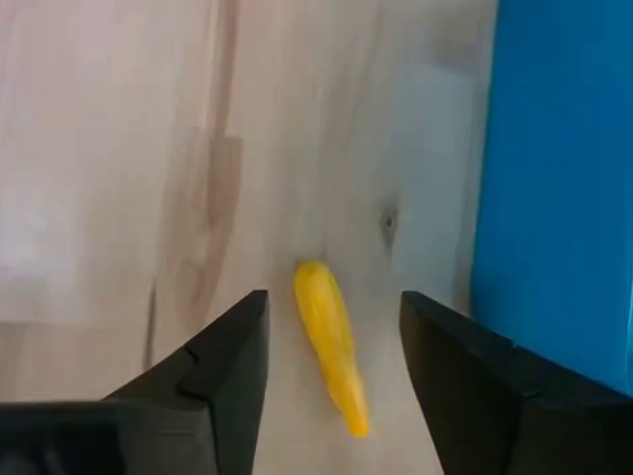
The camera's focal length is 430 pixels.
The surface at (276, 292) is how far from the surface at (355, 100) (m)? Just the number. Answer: 0.077
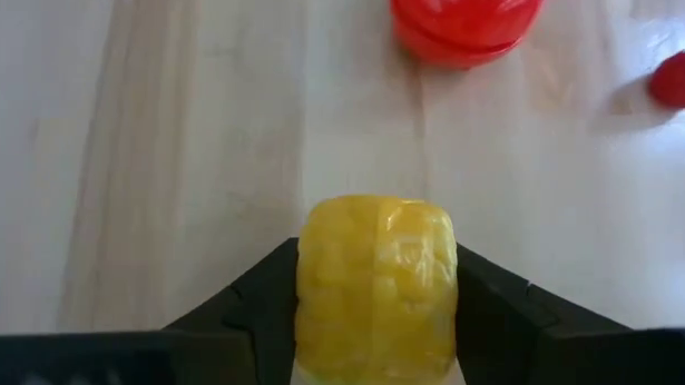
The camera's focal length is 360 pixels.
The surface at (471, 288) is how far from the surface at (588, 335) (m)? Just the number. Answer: 0.032
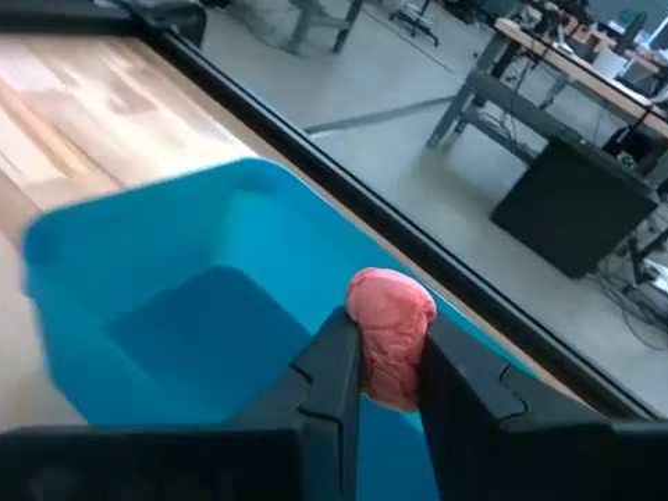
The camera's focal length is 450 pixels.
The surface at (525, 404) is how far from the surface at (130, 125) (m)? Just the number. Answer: 0.321
